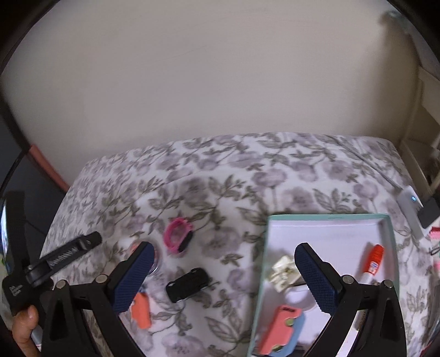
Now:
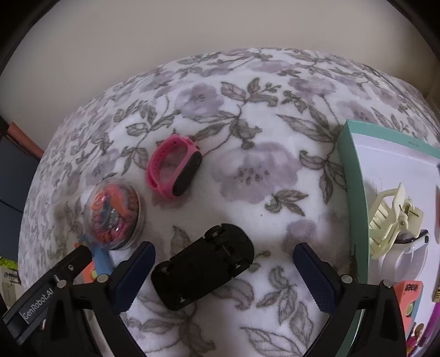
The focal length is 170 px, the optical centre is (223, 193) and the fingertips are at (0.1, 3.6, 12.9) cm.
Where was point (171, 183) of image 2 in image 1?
[177, 246]
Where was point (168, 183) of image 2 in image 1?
[175, 245]
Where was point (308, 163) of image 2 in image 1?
[248, 239]
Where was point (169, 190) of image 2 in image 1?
[176, 249]
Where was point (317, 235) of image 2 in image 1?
[245, 276]
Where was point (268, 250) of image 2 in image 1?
[219, 281]
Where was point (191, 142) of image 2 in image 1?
[188, 224]
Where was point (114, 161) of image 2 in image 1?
[142, 223]
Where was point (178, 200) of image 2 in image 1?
[180, 254]
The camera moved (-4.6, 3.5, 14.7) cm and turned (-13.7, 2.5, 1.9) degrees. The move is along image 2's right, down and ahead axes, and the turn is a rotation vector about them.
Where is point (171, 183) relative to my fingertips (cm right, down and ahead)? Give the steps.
Match in image 1: (177, 246)
Lens distortion: too large to triangulate
Depth ≈ 13.4 cm
Right of the camera ≈ -4.2 cm
Down from the camera ≈ -0.9 cm
Offset = (right, down, depth) - fingertips = (-4.2, -0.9, 13.4) - (0.1, 3.6, 12.9) = (-4.3, -4.5, 0.5) cm
Between the fingers? no
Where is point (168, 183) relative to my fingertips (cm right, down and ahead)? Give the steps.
Match in image 1: (175, 245)
Lens distortion: too large to triangulate
Depth ≈ 13.5 cm
Right of the camera ≈ -4.5 cm
Down from the camera ≈ -0.9 cm
Offset = (right, down, depth) - fingertips = (-4.5, -0.9, 13.5) - (0.1, 3.6, 12.9) = (-4.6, -4.5, 0.6) cm
Between the fingers? no
